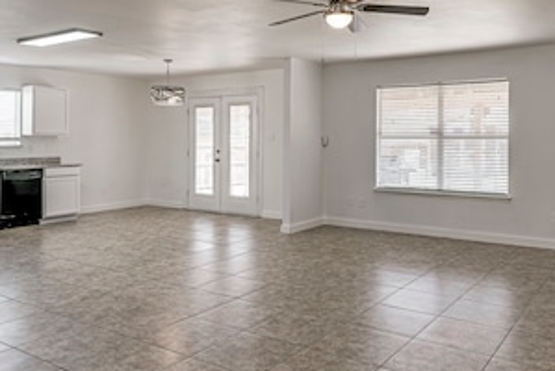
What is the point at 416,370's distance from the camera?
10.3 feet

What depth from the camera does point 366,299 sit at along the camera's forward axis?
4.46 metres

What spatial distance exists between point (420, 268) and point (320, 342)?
219cm

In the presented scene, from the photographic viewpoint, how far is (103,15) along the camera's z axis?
15.5 ft

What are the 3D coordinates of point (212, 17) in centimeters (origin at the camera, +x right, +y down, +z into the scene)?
(-58, -153, 466)

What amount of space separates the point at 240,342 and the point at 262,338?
0.51 ft

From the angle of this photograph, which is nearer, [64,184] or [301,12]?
[301,12]

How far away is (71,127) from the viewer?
29.5 feet

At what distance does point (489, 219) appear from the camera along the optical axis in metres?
6.51

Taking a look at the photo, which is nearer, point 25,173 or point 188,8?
point 188,8

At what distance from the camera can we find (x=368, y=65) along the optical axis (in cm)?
729

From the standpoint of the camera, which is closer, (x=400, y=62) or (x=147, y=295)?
(x=147, y=295)

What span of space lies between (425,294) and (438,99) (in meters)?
3.16

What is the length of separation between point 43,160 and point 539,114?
736cm

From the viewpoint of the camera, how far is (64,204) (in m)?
8.46

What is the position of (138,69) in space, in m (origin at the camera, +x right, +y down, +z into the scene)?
(-2.23, -1.91, 8.50)

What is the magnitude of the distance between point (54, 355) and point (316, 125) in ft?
16.8

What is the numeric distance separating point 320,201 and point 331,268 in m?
2.54

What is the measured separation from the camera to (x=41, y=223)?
8290 mm

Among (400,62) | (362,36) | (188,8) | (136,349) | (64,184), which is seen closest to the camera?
(136,349)

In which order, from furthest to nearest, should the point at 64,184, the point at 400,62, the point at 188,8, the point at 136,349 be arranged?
1. the point at 64,184
2. the point at 400,62
3. the point at 188,8
4. the point at 136,349

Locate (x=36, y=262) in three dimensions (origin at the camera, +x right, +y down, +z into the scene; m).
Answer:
(-2.60, 0.81, 5.96)

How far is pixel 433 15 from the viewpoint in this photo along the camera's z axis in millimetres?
4437
